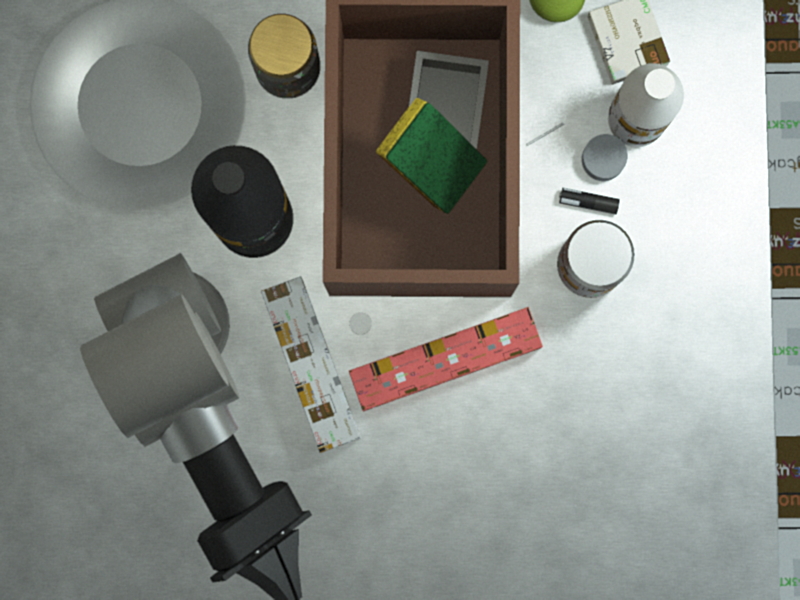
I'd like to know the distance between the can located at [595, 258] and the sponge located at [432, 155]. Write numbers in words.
Twenty centimetres.
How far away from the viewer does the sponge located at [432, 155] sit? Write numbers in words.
Two hundred eight centimetres.
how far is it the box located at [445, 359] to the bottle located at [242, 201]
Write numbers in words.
Thirty-four centimetres.
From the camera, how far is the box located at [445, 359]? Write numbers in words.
Two hundred fourteen centimetres.
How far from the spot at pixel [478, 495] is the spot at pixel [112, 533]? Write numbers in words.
Forty centimetres.
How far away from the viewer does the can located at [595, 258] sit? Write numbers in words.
Two hundred seven centimetres.
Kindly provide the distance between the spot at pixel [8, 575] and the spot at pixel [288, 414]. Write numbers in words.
Thirty-five centimetres.
